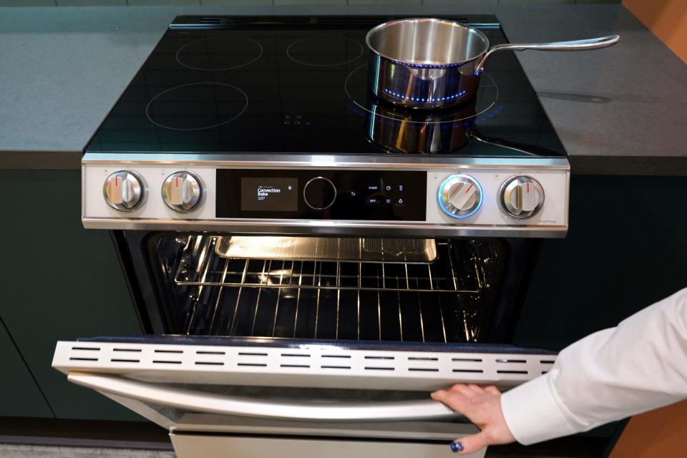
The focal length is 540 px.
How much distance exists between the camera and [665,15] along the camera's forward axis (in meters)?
1.29

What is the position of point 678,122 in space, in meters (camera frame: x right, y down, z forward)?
(0.63, -0.20, 1.03)

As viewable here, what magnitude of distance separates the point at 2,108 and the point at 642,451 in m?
1.56

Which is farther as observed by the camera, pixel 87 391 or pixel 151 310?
pixel 87 391

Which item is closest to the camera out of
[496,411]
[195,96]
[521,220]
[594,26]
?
[496,411]

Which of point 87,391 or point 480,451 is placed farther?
point 87,391

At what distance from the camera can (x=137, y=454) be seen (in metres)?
1.60

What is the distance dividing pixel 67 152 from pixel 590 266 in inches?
40.6

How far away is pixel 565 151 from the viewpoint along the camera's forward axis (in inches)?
37.3

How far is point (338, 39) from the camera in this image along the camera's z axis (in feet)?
4.38

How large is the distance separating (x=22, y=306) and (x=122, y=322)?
22 centimetres

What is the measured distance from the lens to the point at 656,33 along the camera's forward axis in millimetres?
1343

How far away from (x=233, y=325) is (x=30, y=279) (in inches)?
17.7

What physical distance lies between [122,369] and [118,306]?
0.48 metres

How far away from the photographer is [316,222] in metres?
0.95

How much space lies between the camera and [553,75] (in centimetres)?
118

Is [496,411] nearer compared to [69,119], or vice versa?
[496,411]

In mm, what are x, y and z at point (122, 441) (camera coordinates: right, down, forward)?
(-657, 630, 1610)

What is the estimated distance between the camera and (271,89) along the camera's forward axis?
3.75 feet

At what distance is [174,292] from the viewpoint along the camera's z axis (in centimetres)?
118

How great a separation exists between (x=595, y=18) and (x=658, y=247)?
26.5 inches

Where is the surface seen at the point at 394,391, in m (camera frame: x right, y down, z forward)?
(0.08, 0.24, 0.80)

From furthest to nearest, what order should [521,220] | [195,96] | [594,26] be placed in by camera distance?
[594,26] → [195,96] → [521,220]
